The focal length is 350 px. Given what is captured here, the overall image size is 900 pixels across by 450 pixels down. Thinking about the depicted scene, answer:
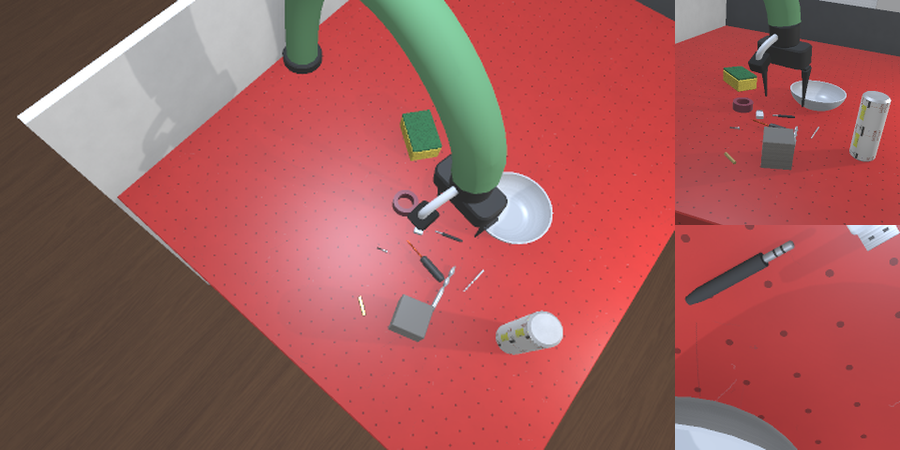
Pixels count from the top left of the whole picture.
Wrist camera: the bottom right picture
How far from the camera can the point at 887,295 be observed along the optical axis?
15.1cm

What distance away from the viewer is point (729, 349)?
0.177m

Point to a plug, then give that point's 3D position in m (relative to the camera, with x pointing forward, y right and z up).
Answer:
[736,274], at (0.144, -0.021, 0.026)

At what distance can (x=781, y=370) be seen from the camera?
0.183 m

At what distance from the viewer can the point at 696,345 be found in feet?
0.582

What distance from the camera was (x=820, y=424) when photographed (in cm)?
20.7
